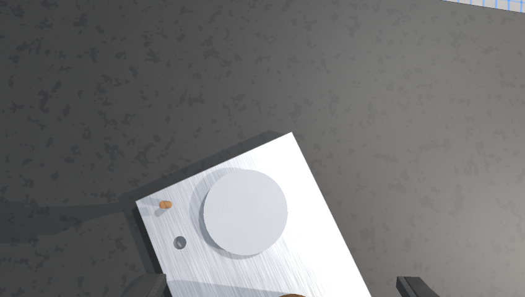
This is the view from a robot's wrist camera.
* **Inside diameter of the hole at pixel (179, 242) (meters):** 0.008
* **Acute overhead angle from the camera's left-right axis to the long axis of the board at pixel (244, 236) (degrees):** 65
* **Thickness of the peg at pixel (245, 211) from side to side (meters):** 0.051
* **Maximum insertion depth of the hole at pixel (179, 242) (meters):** 0.009
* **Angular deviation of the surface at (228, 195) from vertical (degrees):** 90
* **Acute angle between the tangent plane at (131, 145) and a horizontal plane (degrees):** 0
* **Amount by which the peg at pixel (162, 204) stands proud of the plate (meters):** 0.012
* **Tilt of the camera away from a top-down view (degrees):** 10
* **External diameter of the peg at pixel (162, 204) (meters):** 0.005
